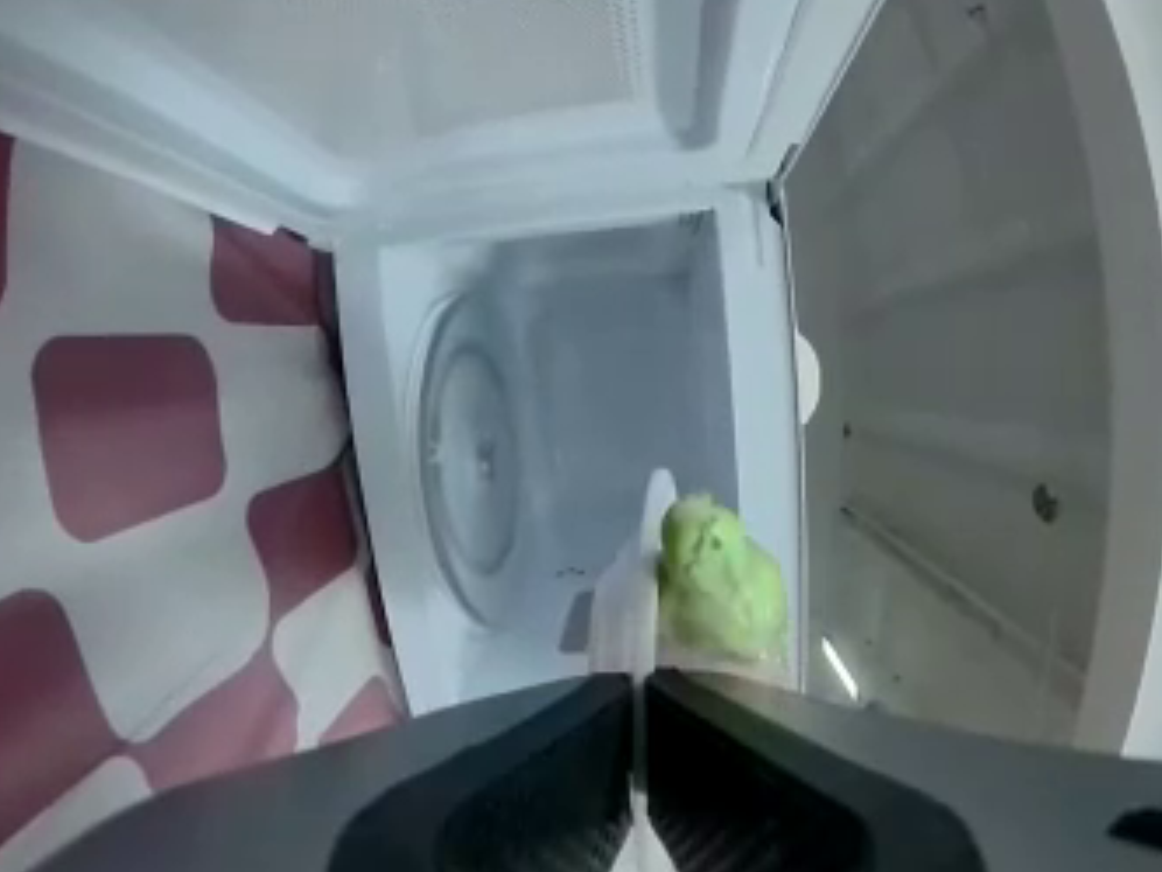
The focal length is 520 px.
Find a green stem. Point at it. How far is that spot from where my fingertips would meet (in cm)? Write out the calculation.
Where the fingertips would meet: at (656, 650), depth ≈ 11.0 cm
Green stem: at (719, 579), depth ≈ 11.5 cm
Forward = object depth - fingertip depth = 11.5 - 11.0 = 0.5 cm
Right of the fingertips ≈ 1.4 cm
Down from the fingertips ≈ -1.5 cm
Total distance = sqrt(forward^2 + right^2 + down^2) = sqrt(0.5^2 + 1.4^2 + (-1.5)^2) = 2.1 cm
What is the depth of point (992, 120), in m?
2.43
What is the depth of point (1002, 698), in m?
2.59
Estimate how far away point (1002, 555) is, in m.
2.70
